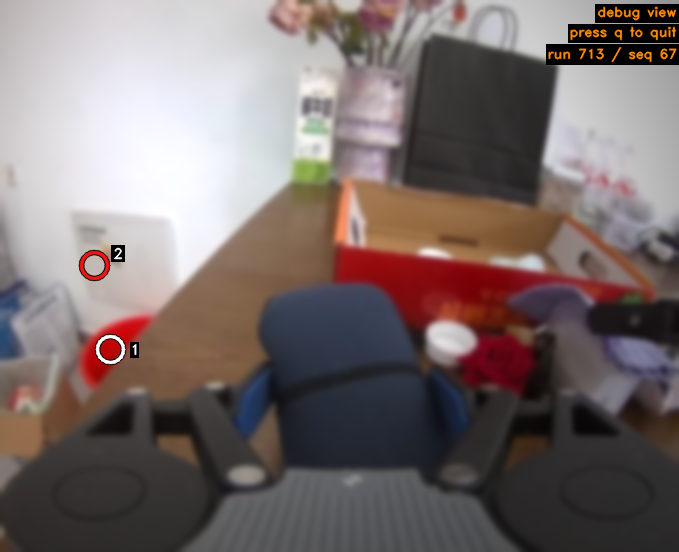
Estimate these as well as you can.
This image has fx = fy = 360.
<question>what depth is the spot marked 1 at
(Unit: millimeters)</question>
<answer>911 mm.</answer>
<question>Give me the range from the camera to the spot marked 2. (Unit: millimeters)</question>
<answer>1013 mm.</answer>
